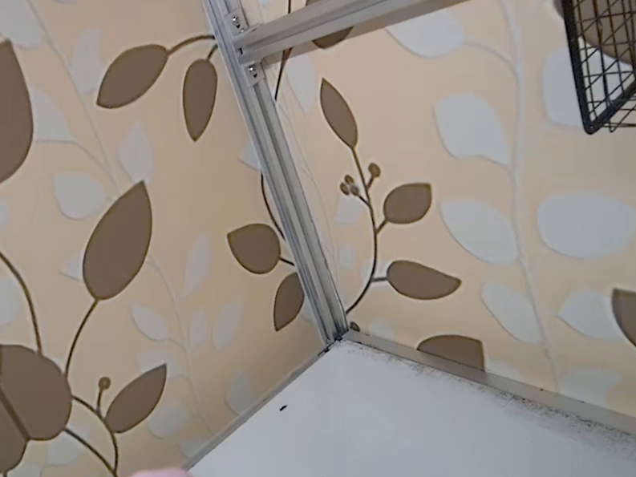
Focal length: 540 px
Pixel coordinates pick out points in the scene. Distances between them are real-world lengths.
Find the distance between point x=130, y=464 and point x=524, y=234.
approx. 53.9cm
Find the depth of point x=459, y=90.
approx. 58.1cm
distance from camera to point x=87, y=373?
approx. 64.2cm
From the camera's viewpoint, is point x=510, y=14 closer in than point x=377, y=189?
yes
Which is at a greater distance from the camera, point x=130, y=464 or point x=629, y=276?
point x=130, y=464
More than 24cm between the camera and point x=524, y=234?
yes
